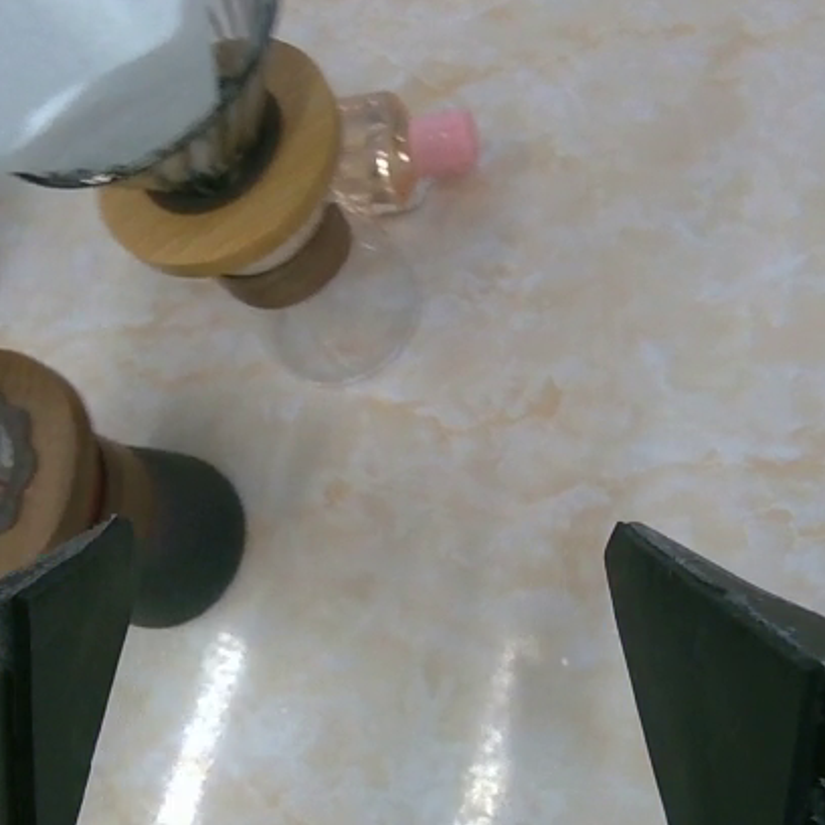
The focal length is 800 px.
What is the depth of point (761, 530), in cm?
33.4
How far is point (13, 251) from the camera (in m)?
0.52
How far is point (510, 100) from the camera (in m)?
0.44
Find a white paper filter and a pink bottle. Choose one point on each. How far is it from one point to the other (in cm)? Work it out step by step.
White paper filter: at (61, 55), depth ≈ 20.9 cm
Pink bottle: at (395, 150), depth ≈ 39.7 cm
Gap across the image ≈ 9.8 cm
Depth gap = 39.7 - 20.9 = 18.8 cm
Total distance = sqrt(gap across the image^2 + depth gap^2) = sqrt(9.8^2 + 18.8^2) = 21.2 cm
